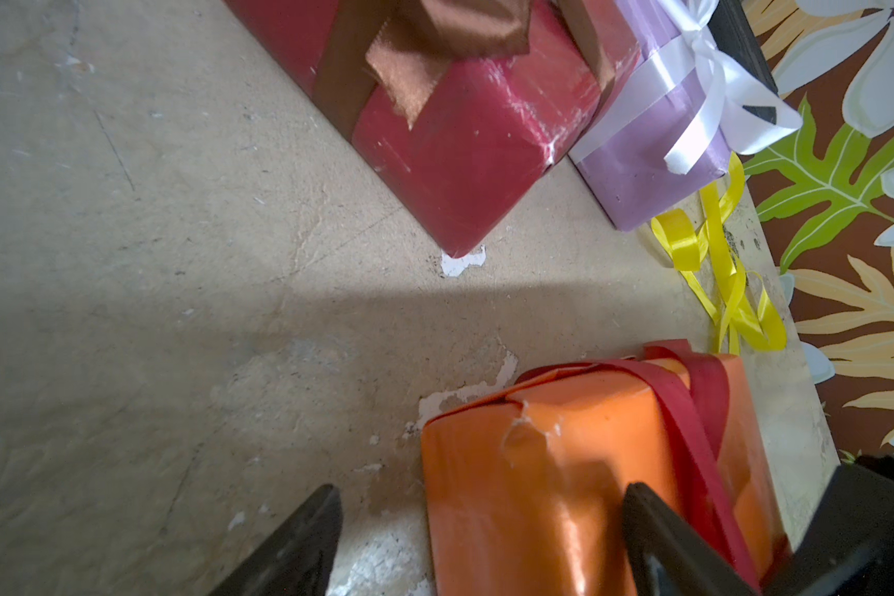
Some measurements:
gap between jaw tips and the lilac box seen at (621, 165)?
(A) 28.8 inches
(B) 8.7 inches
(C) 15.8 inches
(B) 8.7 inches
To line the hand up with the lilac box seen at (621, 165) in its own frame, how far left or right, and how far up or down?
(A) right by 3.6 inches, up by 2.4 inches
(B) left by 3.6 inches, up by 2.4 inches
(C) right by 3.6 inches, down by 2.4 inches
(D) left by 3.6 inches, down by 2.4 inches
(A) right by 3.6 inches, up by 2.4 inches
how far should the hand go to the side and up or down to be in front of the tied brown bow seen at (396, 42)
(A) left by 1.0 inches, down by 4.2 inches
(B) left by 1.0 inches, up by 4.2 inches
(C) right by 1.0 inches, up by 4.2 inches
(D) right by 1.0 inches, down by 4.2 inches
(B) left by 1.0 inches, up by 4.2 inches
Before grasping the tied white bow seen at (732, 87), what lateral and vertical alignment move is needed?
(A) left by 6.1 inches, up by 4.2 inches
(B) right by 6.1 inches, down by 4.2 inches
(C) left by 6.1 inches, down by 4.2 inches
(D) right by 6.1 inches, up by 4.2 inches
(D) right by 6.1 inches, up by 4.2 inches
